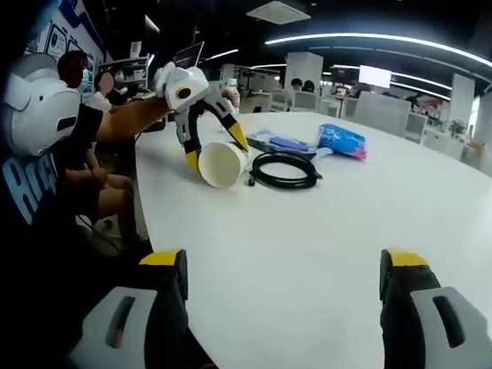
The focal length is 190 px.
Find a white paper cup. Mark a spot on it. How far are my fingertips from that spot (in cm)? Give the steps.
Where the fingertips would meet: pixel (288, 242), depth ≈ 12.8 cm
White paper cup: pixel (222, 161), depth ≈ 27.9 cm
Forward = object depth − fingertip depth = 27.9 − 12.8 = 15.1 cm
Right of the fingertips ≈ -8.9 cm
Down from the fingertips ≈ -6.3 cm
Distance = √(forward² + right² + down²) = √(15.1² + (-8.9)² + (-6.3)²) = 18.6 cm
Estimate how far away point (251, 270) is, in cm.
15.4
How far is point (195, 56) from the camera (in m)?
0.732
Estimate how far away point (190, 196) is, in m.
0.249
